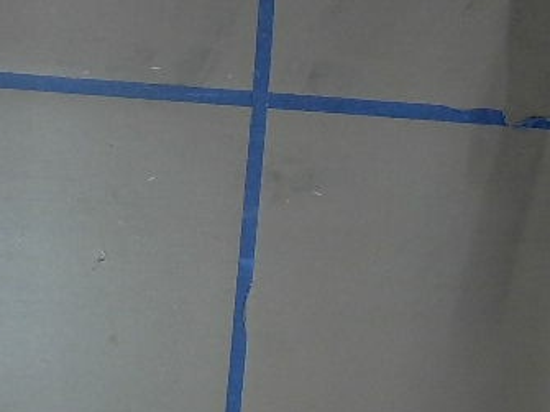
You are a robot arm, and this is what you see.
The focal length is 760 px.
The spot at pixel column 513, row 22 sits 474 mm from the camera.
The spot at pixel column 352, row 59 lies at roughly 473 mm from the camera.
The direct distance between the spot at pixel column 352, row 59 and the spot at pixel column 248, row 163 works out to 90 mm.
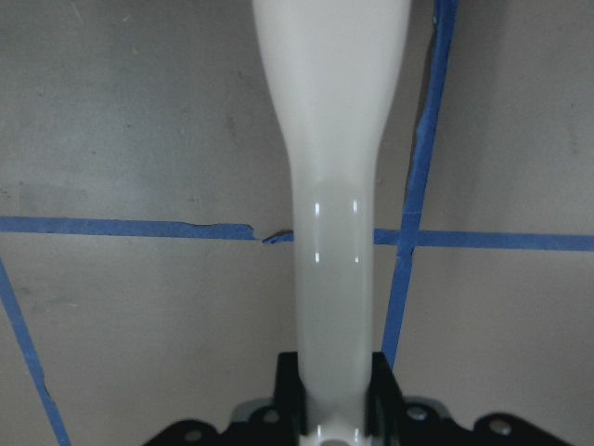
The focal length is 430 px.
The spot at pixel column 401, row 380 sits 287 mm from the camera.
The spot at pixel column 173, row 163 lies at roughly 217 mm from the camera.
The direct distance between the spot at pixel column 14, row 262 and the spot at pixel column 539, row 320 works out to 312 mm.
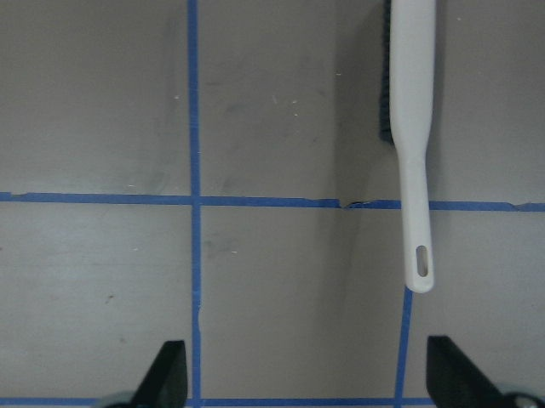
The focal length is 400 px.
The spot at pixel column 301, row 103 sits 403 mm from the camera.
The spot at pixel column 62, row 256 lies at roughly 420 mm from the camera.
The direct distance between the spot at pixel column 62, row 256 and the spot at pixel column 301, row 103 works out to 300 mm.
